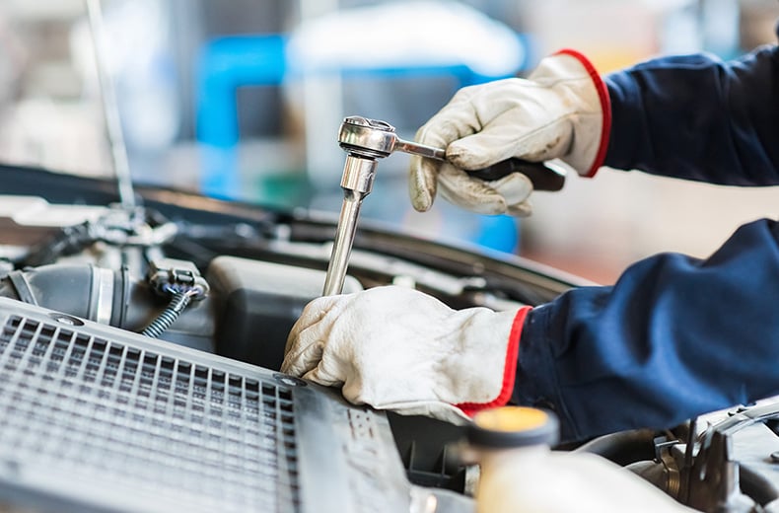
camera-to-spot at (511, 397) distance ... 108.7 cm
camera-to-ratchet wrench at pixel (364, 173) distance ... 121.1 cm
camera-to-white plastic reservoir bottle at pixel (549, 470) distance ... 91.3 cm
camera-to-red striped cuff at pixel (602, 108) distance ... 140.9 cm
camera-to-leather work glove at pixel (407, 351) distance ... 110.1 cm
camera-to-spot at (322, 338) distance ... 112.1 cm
estimated depth of the black plastic engine part at pixel (261, 306) ... 123.2 cm
camera-to-spot at (109, 315) distance ... 120.3 cm
